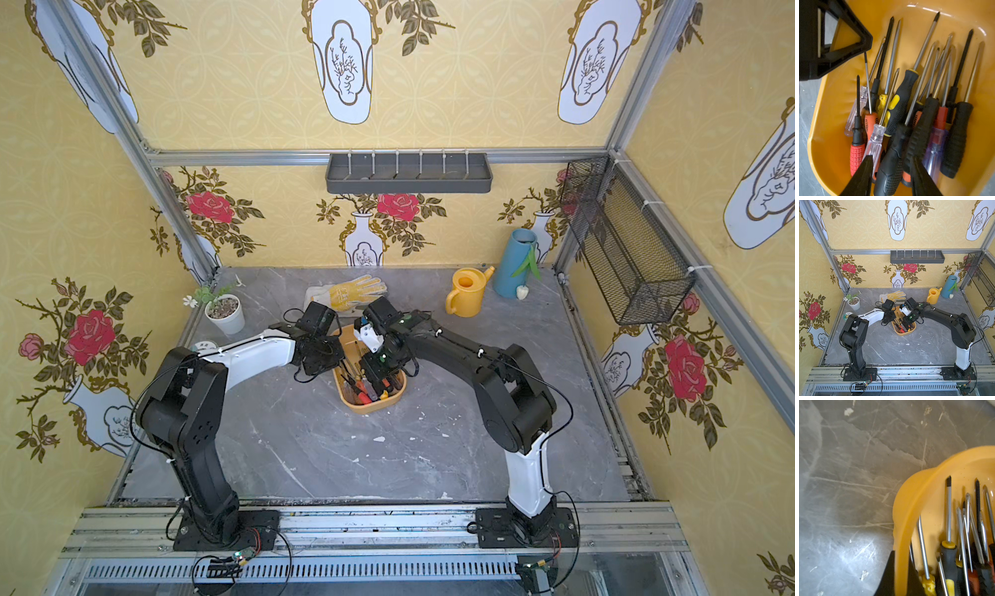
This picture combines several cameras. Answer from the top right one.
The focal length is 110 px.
the black-handled screwdriver @ (888, 176) in-plane gripper correction: Right: 0 cm and down: 4 cm.
the black-handled screwdriver @ (888, 176) along-axis offset from fingertips: 1 cm.
